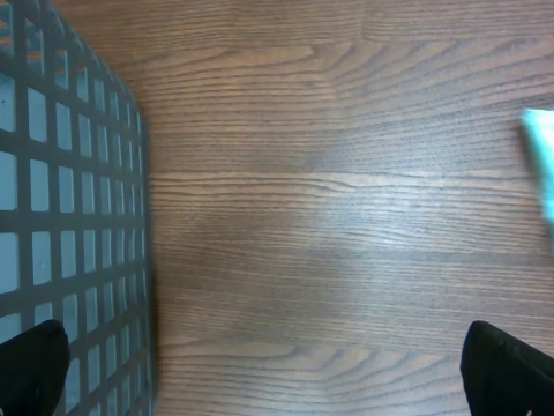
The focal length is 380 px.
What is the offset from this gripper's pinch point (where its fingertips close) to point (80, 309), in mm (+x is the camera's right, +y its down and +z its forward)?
(-112, 26, 122)

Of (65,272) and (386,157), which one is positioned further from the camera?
(386,157)

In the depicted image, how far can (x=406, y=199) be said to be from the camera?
34.8 centimetres

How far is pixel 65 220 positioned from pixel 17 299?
0.184 ft

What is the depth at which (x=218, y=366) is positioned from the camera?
36.1 cm

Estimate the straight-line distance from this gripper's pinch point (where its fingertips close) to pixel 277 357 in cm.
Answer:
28.2

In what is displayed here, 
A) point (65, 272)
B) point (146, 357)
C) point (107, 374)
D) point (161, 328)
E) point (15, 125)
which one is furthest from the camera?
point (161, 328)

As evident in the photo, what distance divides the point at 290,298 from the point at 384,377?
111mm

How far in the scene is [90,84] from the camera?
250mm

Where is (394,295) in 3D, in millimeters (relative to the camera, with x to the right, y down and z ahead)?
(106, 79, 346)

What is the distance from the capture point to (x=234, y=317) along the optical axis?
36.1 centimetres

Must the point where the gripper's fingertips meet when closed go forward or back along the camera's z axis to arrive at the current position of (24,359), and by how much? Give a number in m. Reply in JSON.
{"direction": "back", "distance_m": 0.023}

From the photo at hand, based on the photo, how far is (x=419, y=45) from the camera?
35.1cm

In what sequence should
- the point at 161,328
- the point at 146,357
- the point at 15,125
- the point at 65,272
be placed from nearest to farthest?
the point at 15,125 < the point at 65,272 < the point at 146,357 < the point at 161,328

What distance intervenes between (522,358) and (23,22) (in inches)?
9.36

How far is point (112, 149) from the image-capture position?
0.918 feet

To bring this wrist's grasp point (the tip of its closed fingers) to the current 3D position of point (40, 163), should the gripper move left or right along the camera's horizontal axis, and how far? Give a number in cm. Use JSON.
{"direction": "left", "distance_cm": 11.7}

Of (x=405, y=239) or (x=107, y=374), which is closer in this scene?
(x=107, y=374)

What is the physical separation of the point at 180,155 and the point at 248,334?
0.616 feet

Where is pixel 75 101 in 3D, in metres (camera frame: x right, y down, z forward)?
(-0.126, -0.067, 0.228)

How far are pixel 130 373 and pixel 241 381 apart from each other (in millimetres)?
113

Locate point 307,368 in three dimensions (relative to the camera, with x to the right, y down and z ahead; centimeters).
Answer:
(2.8, 15.0, 35.2)

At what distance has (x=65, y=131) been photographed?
21.3cm

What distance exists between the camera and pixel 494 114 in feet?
1.12

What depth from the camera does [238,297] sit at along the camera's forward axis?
0.36 meters

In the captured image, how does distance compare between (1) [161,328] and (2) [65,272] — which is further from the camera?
(1) [161,328]

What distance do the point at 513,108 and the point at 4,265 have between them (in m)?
0.39
